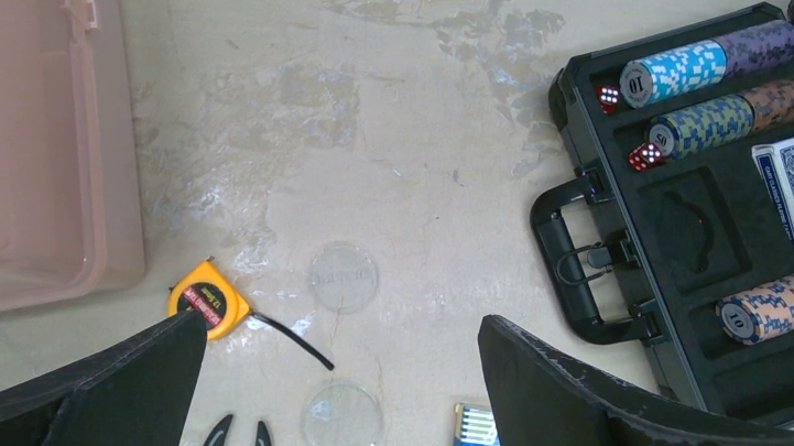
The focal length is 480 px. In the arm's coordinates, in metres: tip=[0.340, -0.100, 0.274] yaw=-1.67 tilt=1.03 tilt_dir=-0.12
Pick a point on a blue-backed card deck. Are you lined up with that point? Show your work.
Blue-backed card deck: at (789, 159)
Where the gripper would land if it went straight down: (343, 329)
Gap right in the image ~ 0.356 m
Gap up in the image ~ 0.135 m
Image right, in the arm's axes = (cos(yaw), sin(yaw)) = (cos(-1.67), sin(-1.67)) = (-0.099, -0.995)
Image up, in the arm's axes = (-sin(yaw), cos(yaw)) = (0.995, -0.099)
Move = gap right * image right + gap up * image up = 0.356 * (-0.099, -0.995) + 0.135 * (0.995, -0.099) = (0.099, -0.368) m
Goal = tip + move = (0.340, -0.100) + (0.099, -0.368) = (0.439, -0.468) m
Distance to move = sqrt(0.099**2 + (-0.368)**2) = 0.381 m
Lined up (within 0.02 m)? 0.381 >= 0.02, so no
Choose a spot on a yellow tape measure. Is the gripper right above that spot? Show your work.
Yellow tape measure: at (205, 293)
Where the gripper would land if it went straight down: (343, 329)
Gap right in the image ~ -0.112 m
Gap up in the image ~ 0.028 m
Image right, in the arm's axes = (cos(yaw), sin(yaw)) = (cos(-1.67), sin(-1.67)) = (-0.099, -0.995)
Image up, in the arm's axes = (-sin(yaw), cos(yaw)) = (0.995, -0.099)
Move = gap right * image right + gap up * image up = -0.112 * (-0.099, -0.995) + 0.028 * (0.995, -0.099) = (0.039, 0.109) m
Goal = tip + move = (0.340, -0.100) + (0.039, 0.109) = (0.379, 0.009) m
Distance to move = sqrt(0.039**2 + 0.109**2) = 0.116 m
Lined up (within 0.02 m)? 0.116 >= 0.02, so no
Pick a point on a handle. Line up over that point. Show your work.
Handle: at (600, 332)
Where the gripper would land if it went straight down: (343, 329)
Gap right in the image ~ 0.213 m
Gap up in the image ~ -0.002 m
Image right, in the arm's axes = (cos(yaw), sin(yaw)) = (cos(-1.67), sin(-1.67)) = (-0.099, -0.995)
Image up, in the arm's axes = (-sin(yaw), cos(yaw)) = (0.995, -0.099)
Move = gap right * image right + gap up * image up = 0.213 * (-0.099, -0.995) + (-0.002) * (0.995, -0.099) = (-0.023, -0.212) m
Goal = tip + move = (0.340, -0.100) + (-0.023, -0.212) = (0.317, -0.312) m
Distance to move = sqrt((-0.023)**2 + (-0.212)**2) = 0.213 m
Lined up already (within 0.02 m)? 0.213 >= 0.02, so no
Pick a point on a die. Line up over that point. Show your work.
Die: at (607, 93)
Where the gripper would land if it went straight down: (343, 329)
Gap right in the image ~ 0.221 m
Gap up in the image ~ 0.197 m
Image right, in the arm's axes = (cos(yaw), sin(yaw)) = (cos(-1.67), sin(-1.67)) = (-0.099, -0.995)
Image up, in the arm's axes = (-sin(yaw), cos(yaw)) = (0.995, -0.099)
Move = gap right * image right + gap up * image up = 0.221 * (-0.099, -0.995) + 0.197 * (0.995, -0.099) = (0.174, -0.239) m
Goal = tip + move = (0.340, -0.100) + (0.174, -0.239) = (0.514, -0.339) m
Distance to move = sqrt(0.174**2 + (-0.239)**2) = 0.296 m
Lined up already (within 0.02 m)? 0.296 >= 0.02, so no
